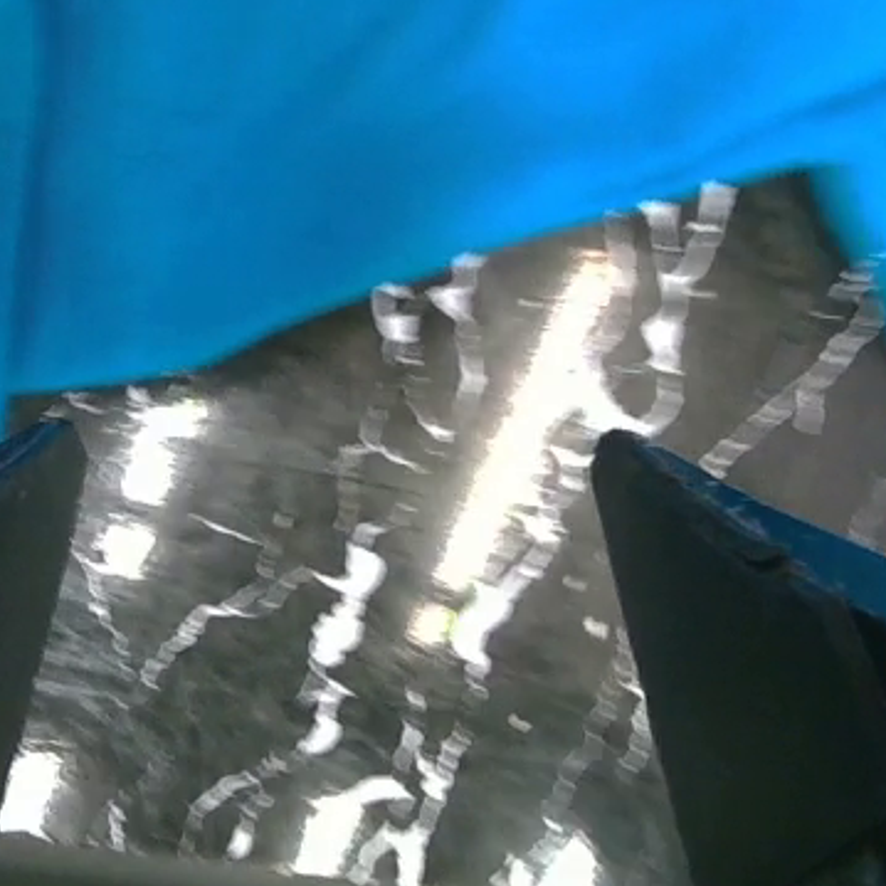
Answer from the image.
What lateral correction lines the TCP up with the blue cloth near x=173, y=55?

0.029 meters left

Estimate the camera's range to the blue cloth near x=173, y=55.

0.166 meters

